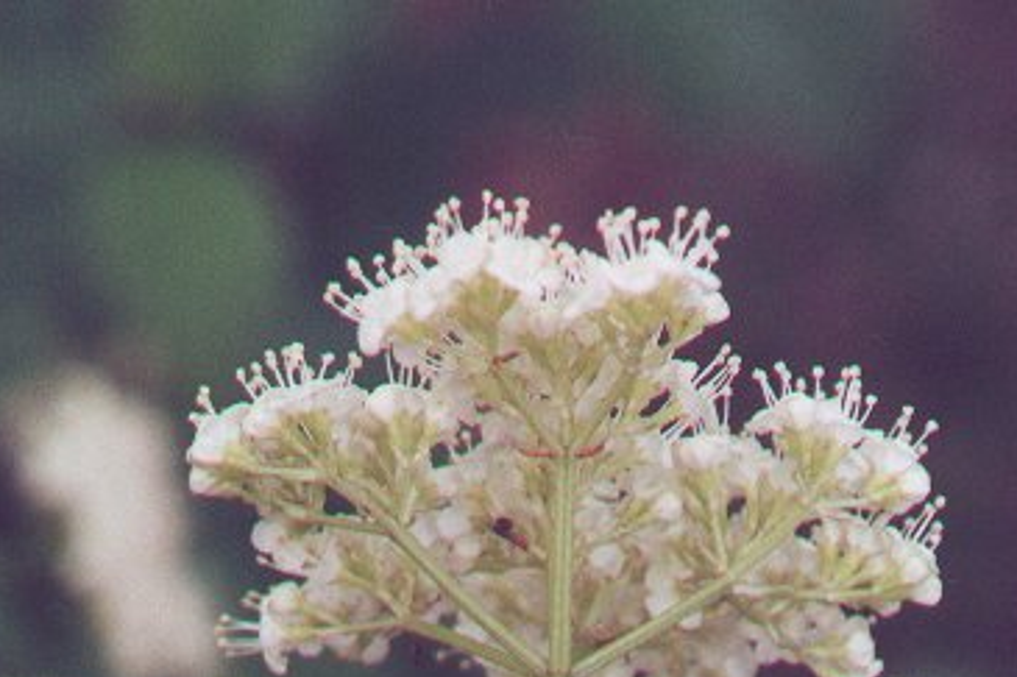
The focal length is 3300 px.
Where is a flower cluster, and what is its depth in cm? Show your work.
Pixel: (575, 491)
Endpoints: (202, 397), (937, 586)
Apparent size = sqrt((937 - 202)^2 + (586 - 397)^2) = 759 px
True size ≈ 6.3 cm
Depth = focal length * true size / apparent size = 3300 * 6.3 / 759 = 27.4 cm
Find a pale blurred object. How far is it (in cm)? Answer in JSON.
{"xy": [115, 525], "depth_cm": 43.6}
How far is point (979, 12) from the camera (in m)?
0.553
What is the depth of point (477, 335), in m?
0.264
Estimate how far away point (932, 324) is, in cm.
51.0
